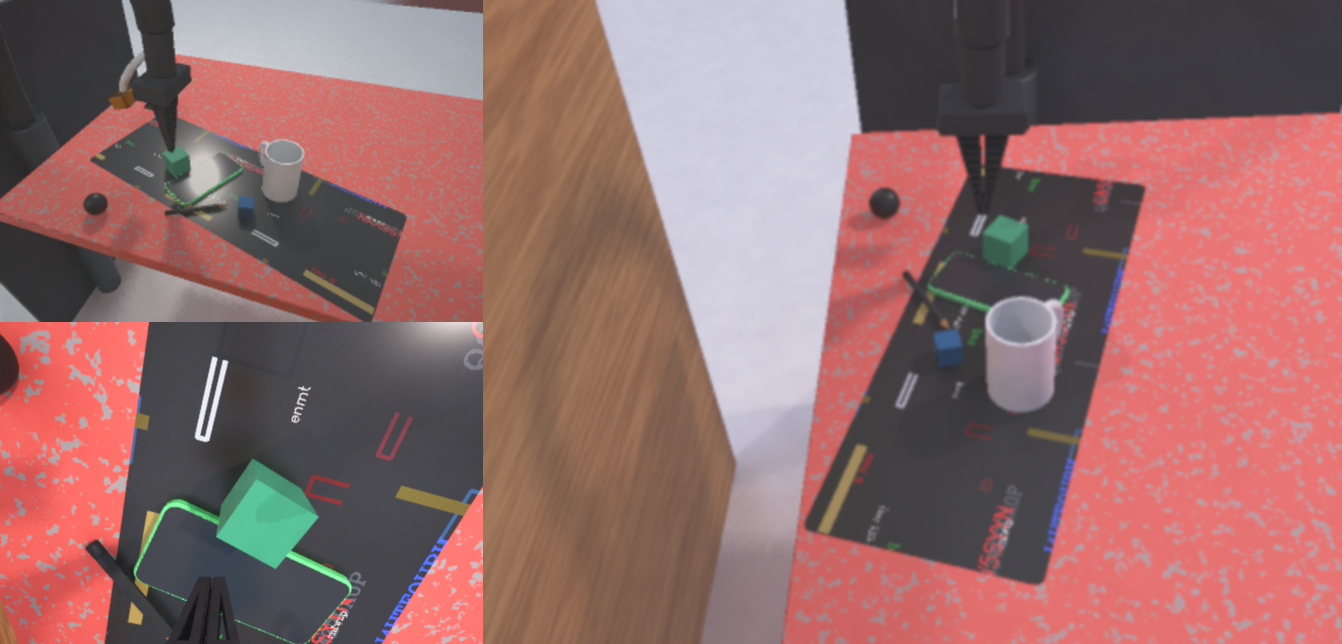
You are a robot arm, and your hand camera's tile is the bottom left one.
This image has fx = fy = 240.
> What lateral and vertical jog brings the TCP onto the line toward the block located at 265,514?
right: 2.5 cm; up: 1.5 cm
> What lateral and vertical jog brings the TCP onto the line toward the pencil?
left: 7.0 cm; down: 6.4 cm
> How far forward of the tool tip is the pencil, along the tool axis?
approx. 6.1 cm
> Horizontal alignment with the phone requires moving which way, left or right?
right
